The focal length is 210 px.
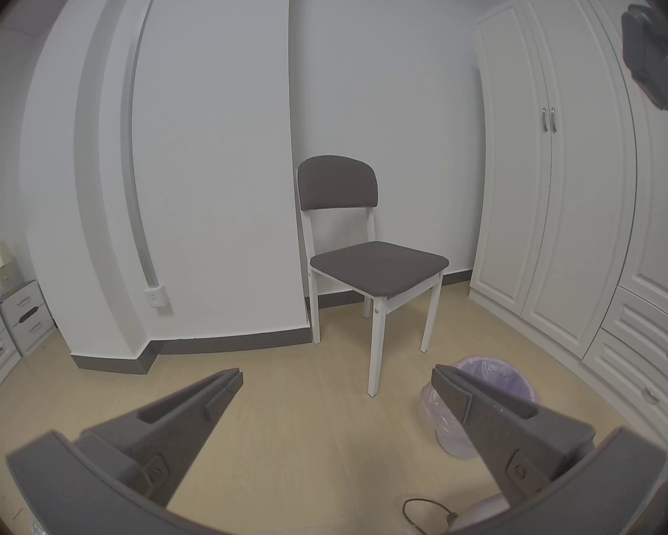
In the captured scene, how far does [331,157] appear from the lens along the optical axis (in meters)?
0.733

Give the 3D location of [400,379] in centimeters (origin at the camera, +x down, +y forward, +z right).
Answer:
(42.8, 70.7, 25.6)

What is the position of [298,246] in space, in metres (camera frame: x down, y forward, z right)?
(-0.081, 0.781, -0.137)

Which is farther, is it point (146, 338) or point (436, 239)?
point (436, 239)

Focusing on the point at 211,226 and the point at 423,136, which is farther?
the point at 423,136

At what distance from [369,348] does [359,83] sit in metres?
1.313

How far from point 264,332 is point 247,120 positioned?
0.842 metres

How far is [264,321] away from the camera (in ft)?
2.808

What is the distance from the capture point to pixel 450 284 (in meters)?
1.421

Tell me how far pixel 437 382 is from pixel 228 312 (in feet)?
2.932

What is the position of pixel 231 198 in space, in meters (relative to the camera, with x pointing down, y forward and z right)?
(-0.248, 0.672, -0.364)

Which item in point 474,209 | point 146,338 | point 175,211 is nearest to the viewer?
point 175,211

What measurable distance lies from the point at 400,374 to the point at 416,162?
109.0 centimetres

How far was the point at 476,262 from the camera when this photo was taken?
44.41 inches

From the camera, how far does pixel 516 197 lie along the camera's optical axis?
78.8 cm

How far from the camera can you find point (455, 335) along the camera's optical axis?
914mm

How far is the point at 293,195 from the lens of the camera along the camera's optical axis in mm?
715

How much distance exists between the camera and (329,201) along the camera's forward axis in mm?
752

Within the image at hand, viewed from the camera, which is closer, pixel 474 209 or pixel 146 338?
pixel 146 338

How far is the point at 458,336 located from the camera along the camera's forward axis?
2.962 feet

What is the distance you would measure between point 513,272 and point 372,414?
97.7cm

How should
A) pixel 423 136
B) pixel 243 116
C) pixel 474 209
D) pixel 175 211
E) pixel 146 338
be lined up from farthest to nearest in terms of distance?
pixel 474 209
pixel 423 136
pixel 146 338
pixel 175 211
pixel 243 116

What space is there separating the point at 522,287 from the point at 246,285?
1.311 m
